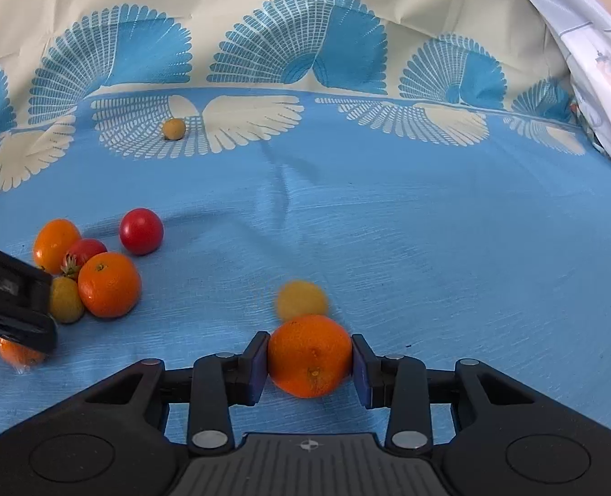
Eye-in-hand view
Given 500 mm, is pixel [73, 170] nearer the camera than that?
Yes.
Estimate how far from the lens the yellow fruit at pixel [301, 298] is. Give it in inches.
6.6 in from the camera.
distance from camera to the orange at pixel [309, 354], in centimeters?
Roughly 11.6 cm from the viewpoint.
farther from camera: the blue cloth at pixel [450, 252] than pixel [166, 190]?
No.
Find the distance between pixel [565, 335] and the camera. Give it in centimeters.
About 17.1 cm from the camera.
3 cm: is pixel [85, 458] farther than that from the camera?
Yes.
